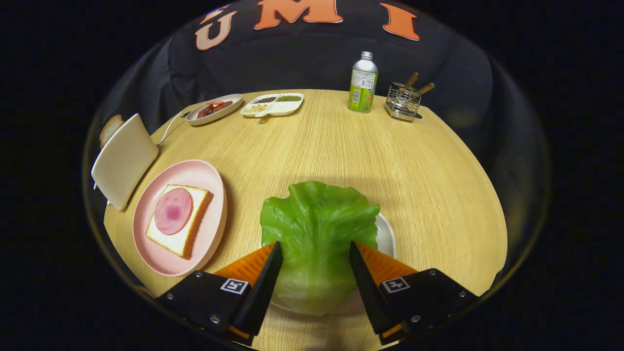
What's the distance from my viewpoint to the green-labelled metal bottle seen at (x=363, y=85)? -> 285 mm.
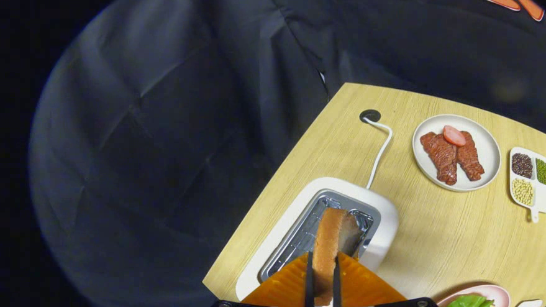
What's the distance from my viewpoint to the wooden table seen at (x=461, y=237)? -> 204 mm.
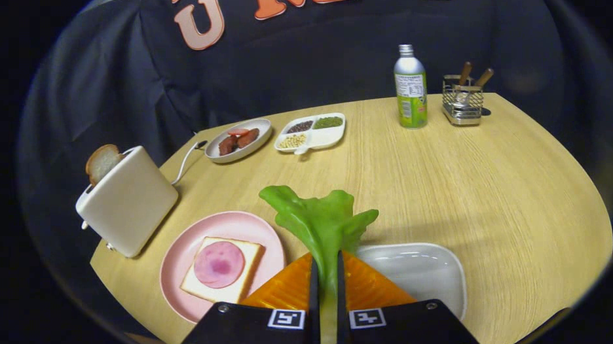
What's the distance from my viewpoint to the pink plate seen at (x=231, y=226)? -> 300 mm.
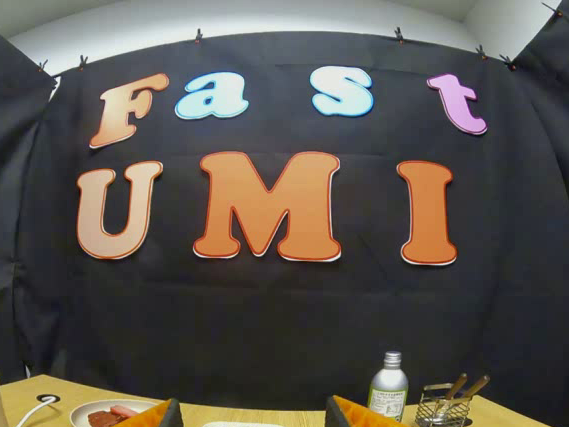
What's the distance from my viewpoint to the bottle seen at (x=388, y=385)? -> 399 mm.
